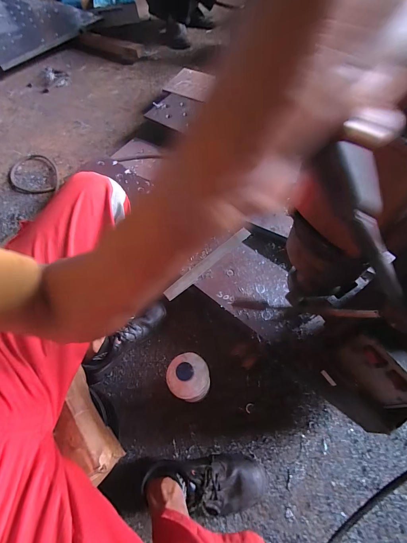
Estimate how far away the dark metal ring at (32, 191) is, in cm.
116.5
